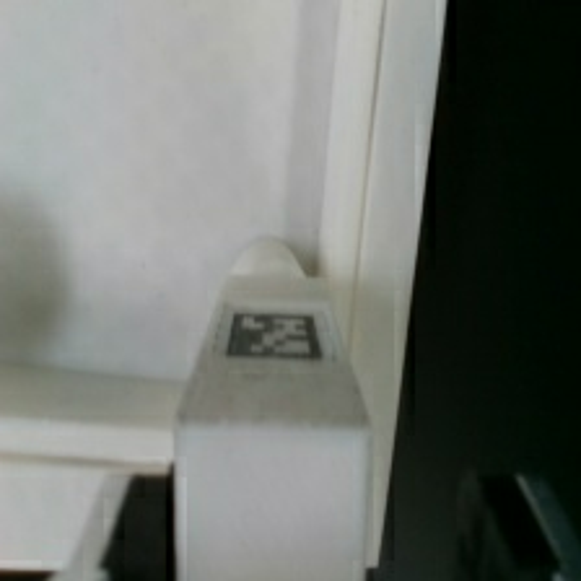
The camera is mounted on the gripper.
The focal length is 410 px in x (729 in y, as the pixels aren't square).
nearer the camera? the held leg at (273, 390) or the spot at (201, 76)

The held leg at (273, 390) sits closer.

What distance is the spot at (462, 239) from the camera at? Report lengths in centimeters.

It's roughly 17.4 cm from the lens.

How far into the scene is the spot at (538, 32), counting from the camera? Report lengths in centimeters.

I'd say 16.9 cm.

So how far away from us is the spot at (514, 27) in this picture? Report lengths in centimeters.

It's roughly 16.7 cm from the lens.

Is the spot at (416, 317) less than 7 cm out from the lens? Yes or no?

No.

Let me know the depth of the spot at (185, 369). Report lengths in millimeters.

The depth is 154 mm.

